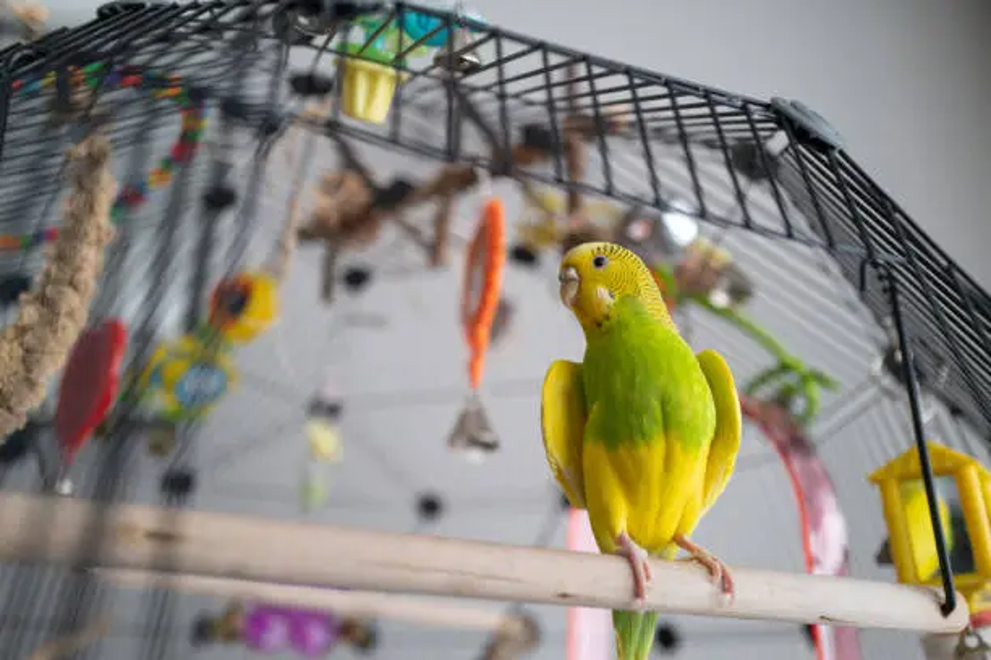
1. Along whichever side is longest, how long is the hanging bird toy located at (481, 324)?
16.3 centimetres
2. i need the depth for the hanging bird toy located at (481, 324)
73.8 centimetres
3. The black plastic clip located at (808, 125) and the hanging bird toy located at (481, 324): distance?
26.6 centimetres
